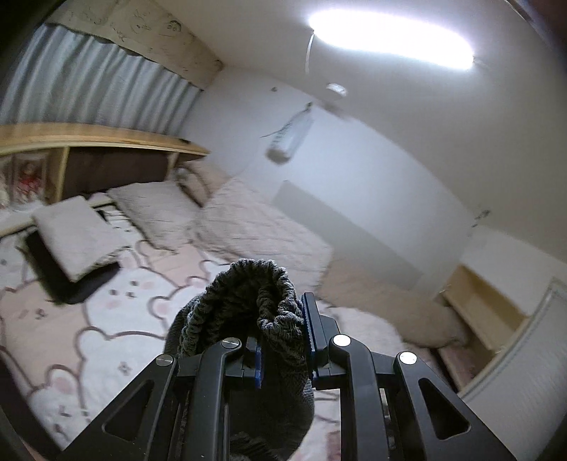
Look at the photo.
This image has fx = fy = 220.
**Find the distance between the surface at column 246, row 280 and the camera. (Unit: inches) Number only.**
4.5

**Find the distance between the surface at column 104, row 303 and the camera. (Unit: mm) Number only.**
426

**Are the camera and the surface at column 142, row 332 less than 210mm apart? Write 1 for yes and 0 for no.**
0

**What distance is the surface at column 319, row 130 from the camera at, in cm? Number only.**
120.9

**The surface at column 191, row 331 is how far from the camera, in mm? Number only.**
104

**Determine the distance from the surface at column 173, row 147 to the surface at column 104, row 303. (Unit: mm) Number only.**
867

